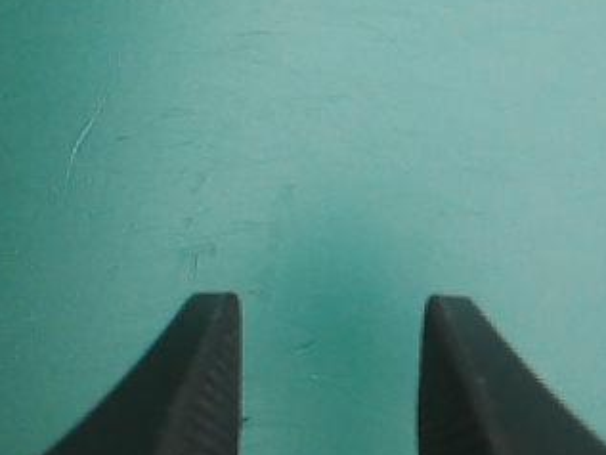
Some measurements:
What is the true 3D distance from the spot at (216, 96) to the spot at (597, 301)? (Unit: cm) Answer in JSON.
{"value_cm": 14.2}
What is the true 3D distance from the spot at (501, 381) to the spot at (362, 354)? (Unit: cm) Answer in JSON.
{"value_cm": 21.8}
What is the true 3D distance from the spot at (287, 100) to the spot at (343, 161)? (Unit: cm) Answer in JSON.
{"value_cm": 2.8}
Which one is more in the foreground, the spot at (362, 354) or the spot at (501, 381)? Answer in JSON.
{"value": "spot at (501, 381)"}
